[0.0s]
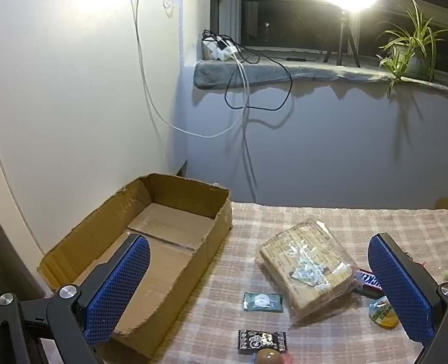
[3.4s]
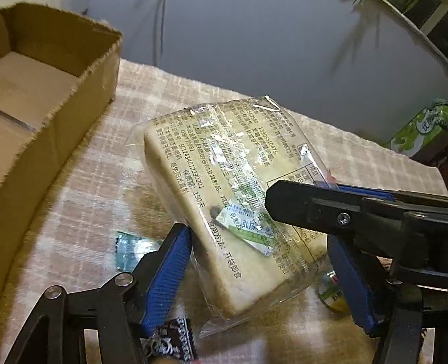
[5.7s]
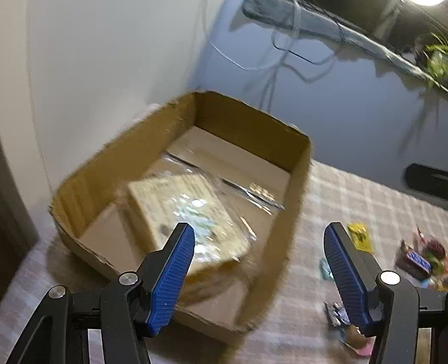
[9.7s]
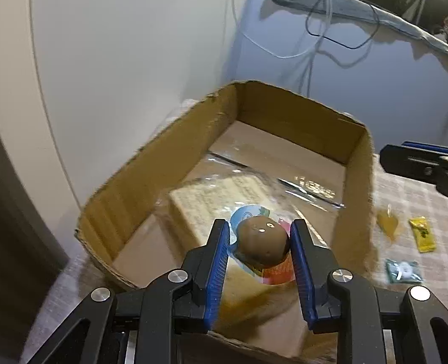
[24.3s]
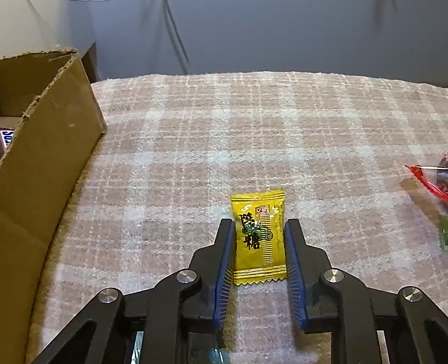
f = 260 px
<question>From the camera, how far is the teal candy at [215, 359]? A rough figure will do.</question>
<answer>10 cm</answer>
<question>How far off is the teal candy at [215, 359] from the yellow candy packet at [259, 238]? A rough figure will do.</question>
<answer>6 cm</answer>
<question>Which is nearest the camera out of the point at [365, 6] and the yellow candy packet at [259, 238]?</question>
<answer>the yellow candy packet at [259, 238]</answer>
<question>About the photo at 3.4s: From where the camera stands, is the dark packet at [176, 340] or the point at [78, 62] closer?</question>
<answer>the dark packet at [176, 340]</answer>
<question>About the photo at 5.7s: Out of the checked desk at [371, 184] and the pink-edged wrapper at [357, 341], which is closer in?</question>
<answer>the pink-edged wrapper</answer>
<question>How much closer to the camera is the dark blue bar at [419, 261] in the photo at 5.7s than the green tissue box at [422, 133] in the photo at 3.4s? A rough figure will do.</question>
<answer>46 cm</answer>
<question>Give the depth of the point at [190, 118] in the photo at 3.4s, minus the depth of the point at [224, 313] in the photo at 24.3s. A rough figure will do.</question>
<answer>6 cm</answer>
